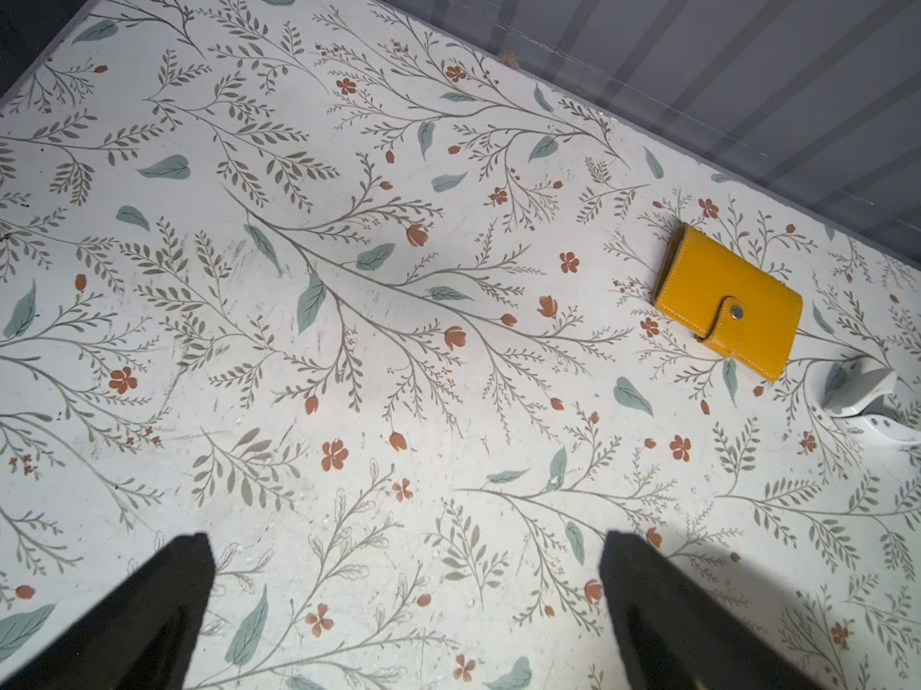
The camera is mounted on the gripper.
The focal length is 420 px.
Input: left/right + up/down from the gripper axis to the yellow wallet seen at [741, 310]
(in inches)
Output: 9.8 in to the right, 1.7 in down.
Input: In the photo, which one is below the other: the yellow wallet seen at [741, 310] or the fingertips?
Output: The fingertips.
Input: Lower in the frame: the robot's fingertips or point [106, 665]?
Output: Point [106, 665].
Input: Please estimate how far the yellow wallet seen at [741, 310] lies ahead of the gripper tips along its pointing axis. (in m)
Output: 0.211 m.
